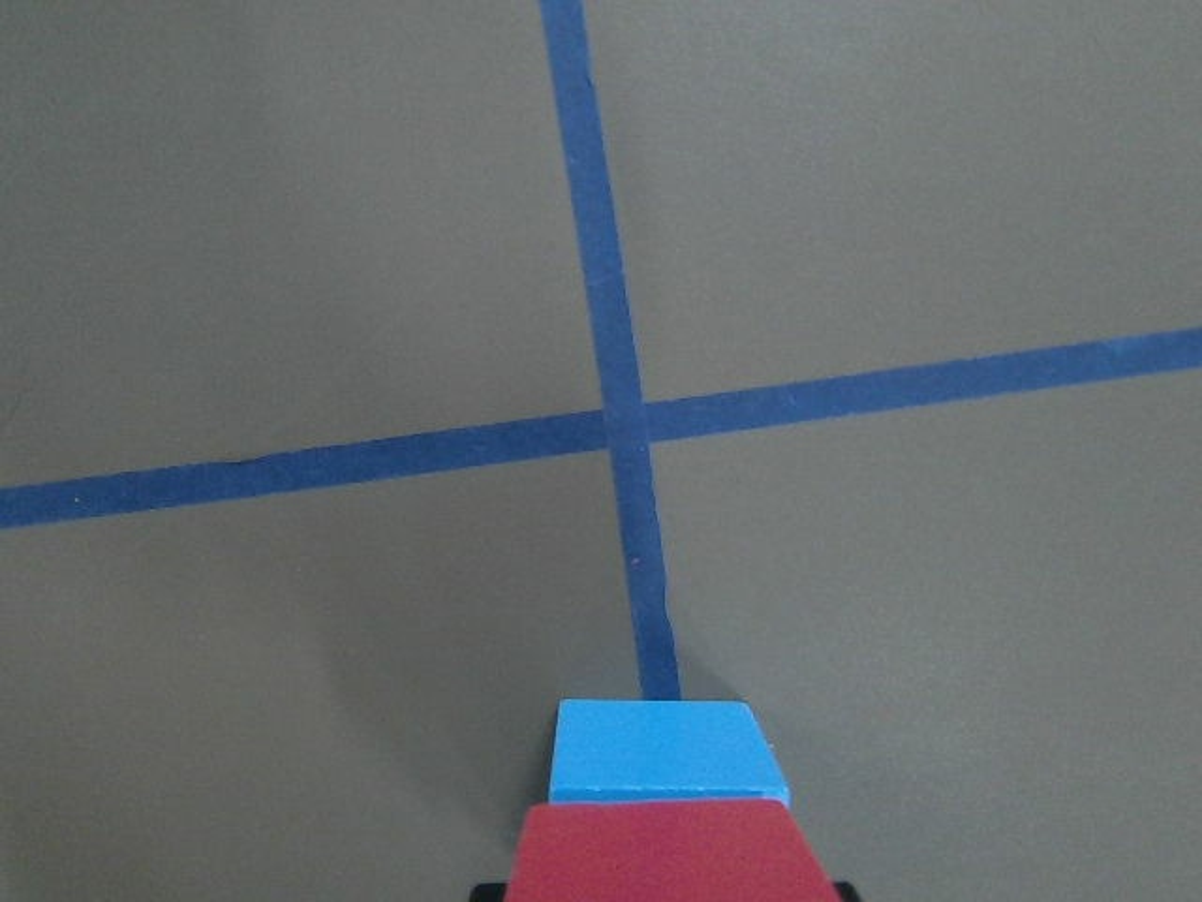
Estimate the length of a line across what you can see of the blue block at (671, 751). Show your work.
Physical size ≈ 4.7 cm
Edge pixels: (555, 750), (771, 752)
Size in pixels = √((771 − 555)² + (752 − 750)²) = 216 px
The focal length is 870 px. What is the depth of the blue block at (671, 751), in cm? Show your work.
Distance = focal length × physical size / size in pixels = 870 × 4.7 / 216 = 18.9 cm
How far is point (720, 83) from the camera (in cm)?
20.9
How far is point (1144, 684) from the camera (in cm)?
22.2
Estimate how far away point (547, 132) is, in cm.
21.0
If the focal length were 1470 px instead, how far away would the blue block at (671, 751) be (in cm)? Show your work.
Distance = focal length × physical size / size in pixels = 1470 × 4.7 / 216 = 32.0 cm
